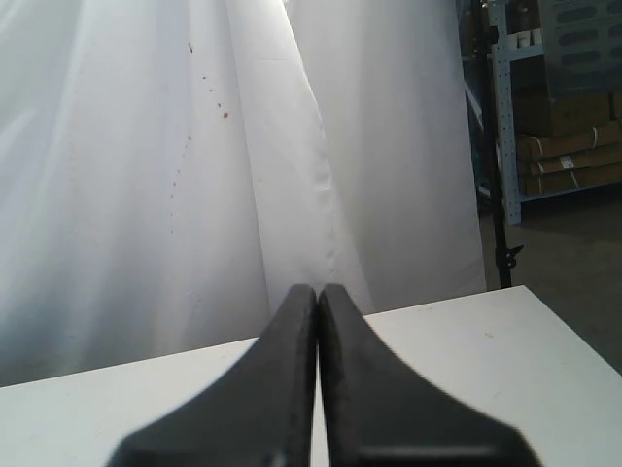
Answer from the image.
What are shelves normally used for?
They are normally used for storing and holding items off the floor.

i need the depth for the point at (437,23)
~83.0 centimetres

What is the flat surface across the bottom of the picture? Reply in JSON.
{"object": "white tabletop"}

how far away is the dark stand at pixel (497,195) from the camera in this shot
~93.7 centimetres

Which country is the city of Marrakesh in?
Marrakesh is in Morocco.

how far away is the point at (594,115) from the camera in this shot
~267.5 centimetres

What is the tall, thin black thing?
A black upright pole

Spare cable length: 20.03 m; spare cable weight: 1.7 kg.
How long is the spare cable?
The spare cable is 20.03 m long.

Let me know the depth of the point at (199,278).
~83.7 centimetres

